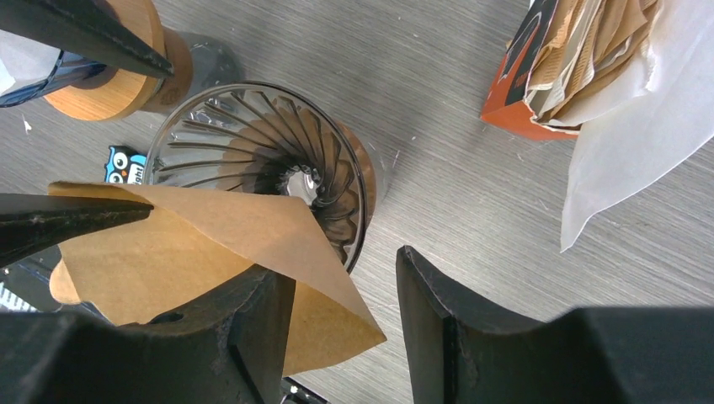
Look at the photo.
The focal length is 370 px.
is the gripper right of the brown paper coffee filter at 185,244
Yep
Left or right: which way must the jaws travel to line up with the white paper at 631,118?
right
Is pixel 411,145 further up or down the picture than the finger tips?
Up
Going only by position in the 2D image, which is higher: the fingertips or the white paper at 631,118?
The white paper at 631,118
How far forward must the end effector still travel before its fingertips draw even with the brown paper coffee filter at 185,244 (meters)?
0.006
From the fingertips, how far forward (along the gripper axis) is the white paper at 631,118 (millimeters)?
46
